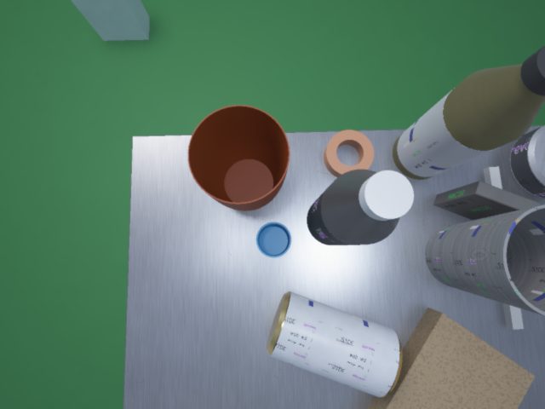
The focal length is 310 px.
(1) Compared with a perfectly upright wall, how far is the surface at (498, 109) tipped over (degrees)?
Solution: 27
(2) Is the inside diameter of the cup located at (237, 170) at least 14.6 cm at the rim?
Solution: no
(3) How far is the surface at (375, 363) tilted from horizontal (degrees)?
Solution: 4
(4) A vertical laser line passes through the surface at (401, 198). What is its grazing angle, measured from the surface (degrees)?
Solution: 90
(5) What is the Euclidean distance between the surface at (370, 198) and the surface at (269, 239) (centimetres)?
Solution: 19.1
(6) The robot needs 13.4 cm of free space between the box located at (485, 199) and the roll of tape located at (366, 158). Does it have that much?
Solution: no
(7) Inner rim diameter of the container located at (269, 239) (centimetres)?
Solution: 3.3
